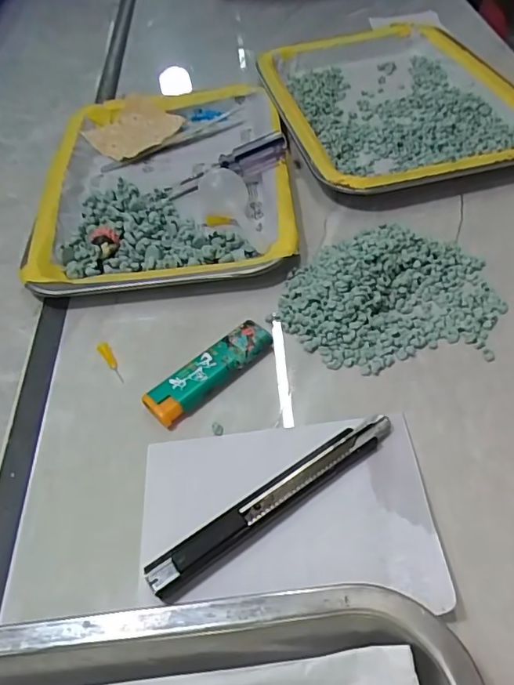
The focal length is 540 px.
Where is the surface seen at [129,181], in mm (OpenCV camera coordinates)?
(-107, -135, 452)

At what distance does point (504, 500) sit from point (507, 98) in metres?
0.364

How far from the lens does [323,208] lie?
407 mm

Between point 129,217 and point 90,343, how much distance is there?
11.5cm

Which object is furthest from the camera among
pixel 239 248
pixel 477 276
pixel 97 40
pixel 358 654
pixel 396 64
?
pixel 97 40

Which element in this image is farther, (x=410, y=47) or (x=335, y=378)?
(x=410, y=47)

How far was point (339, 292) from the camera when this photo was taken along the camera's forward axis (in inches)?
12.51

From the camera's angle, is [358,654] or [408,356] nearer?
[358,654]

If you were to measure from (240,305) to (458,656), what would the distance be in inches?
8.86

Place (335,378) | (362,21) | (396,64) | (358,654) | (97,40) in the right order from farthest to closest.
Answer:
(97,40)
(362,21)
(396,64)
(335,378)
(358,654)

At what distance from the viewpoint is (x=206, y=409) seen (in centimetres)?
29.5

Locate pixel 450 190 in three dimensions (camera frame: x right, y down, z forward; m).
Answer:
(0.144, -0.113, 0.401)

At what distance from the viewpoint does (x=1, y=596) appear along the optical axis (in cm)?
24.2

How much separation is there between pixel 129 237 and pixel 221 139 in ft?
0.543

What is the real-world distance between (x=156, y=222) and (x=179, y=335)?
11.5 centimetres

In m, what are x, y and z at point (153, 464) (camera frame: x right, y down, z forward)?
(-0.054, 0.063, 0.278)

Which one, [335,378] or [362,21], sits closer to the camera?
[335,378]

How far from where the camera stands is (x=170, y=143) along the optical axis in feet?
1.626

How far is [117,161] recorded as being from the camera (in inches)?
19.06

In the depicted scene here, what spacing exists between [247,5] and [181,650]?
0.934 m

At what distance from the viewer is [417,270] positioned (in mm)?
340

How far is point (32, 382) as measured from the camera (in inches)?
12.66

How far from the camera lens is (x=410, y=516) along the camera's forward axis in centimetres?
24.3
